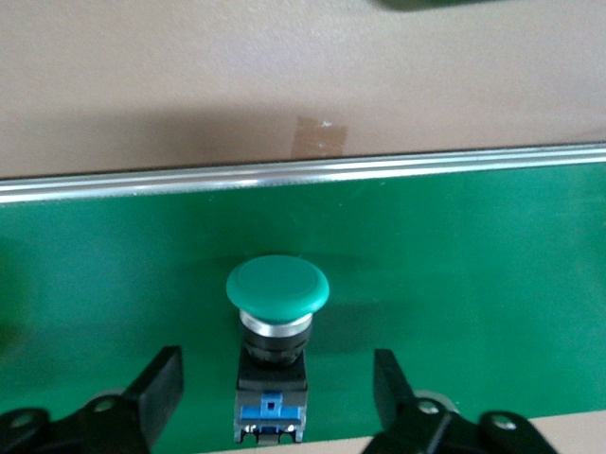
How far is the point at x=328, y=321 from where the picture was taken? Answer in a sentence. The estimated depth of the point at x=328, y=321 from the camera is 16.9 centimeters.
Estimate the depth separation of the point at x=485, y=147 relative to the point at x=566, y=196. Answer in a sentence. Subtracting the depth of the point at x=566, y=196 from that of the point at x=485, y=147 gives 6.0 centimeters.
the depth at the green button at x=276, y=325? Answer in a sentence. The camera is separated from the green button at x=276, y=325 by 13.8 centimeters.
